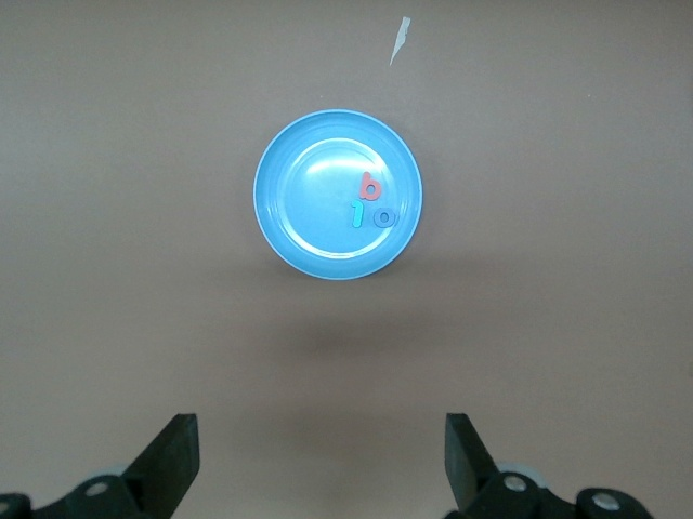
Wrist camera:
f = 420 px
### which way in the cam pic up or down so the jaws face the blue plate seen at (x=338, y=178)
up

### How far to go forward till I'm level with the blue plate seen at (x=338, y=178), in cm? Digits only.
35.7

